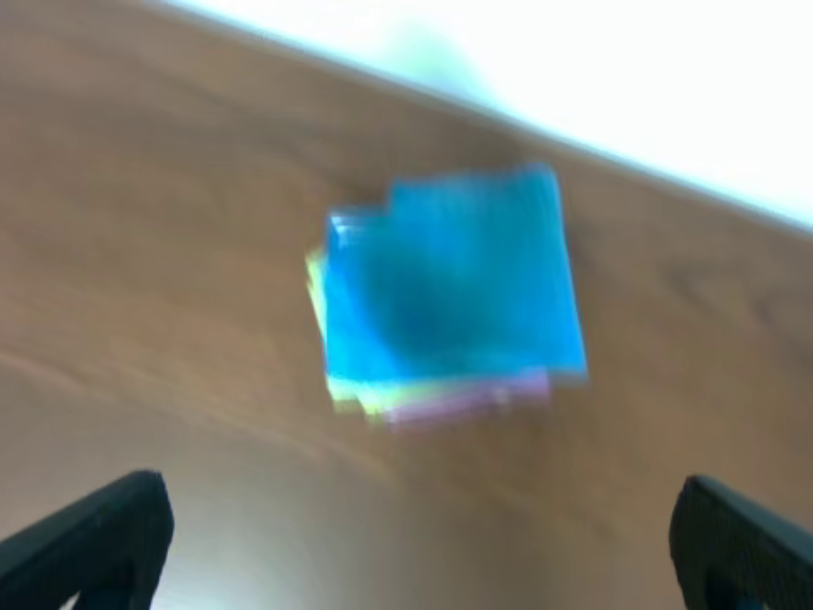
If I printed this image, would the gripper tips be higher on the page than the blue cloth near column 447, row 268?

No.

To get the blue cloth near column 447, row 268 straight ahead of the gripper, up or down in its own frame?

Down.

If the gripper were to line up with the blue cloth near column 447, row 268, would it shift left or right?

Right.

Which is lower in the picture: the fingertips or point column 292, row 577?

Point column 292, row 577.

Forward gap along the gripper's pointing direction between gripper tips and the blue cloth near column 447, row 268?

Approximately 25.2 centimetres.

